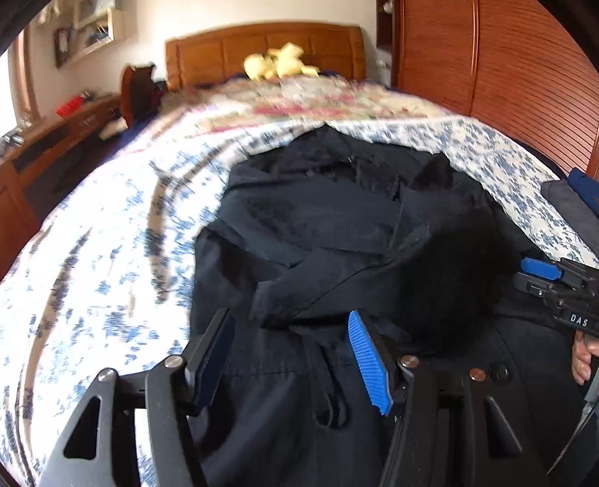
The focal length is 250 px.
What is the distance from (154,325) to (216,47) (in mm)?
1834

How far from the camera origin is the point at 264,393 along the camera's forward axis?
0.466 ft

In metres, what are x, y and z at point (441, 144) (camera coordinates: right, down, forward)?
(0.390, -0.272, 0.550)

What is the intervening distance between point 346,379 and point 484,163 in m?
0.63

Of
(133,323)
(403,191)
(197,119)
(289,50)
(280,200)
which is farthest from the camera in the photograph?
(289,50)

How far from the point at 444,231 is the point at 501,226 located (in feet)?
0.86

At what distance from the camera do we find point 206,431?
0.373 ft

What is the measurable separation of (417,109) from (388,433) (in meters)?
1.02

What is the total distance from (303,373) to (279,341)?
33 millimetres

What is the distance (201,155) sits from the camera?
0.50 meters

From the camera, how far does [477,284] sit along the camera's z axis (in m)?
0.15

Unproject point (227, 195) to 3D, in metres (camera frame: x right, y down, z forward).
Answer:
(-0.099, -0.066, 0.320)

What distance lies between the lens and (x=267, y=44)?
4.223 ft

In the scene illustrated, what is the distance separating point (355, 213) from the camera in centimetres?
30.9

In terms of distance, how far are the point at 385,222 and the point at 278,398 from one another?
24.3cm

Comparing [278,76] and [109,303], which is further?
[278,76]

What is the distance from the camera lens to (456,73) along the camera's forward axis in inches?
31.98

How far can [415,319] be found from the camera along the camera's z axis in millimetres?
134

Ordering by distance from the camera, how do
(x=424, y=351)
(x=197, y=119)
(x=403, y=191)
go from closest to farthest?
(x=424, y=351) → (x=403, y=191) → (x=197, y=119)

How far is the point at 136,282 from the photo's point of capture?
238mm

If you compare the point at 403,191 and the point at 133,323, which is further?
the point at 403,191

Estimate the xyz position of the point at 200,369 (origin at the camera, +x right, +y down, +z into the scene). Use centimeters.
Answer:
(-3.4, 4.3, 7.1)

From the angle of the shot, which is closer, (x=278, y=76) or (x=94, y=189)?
(x=94, y=189)
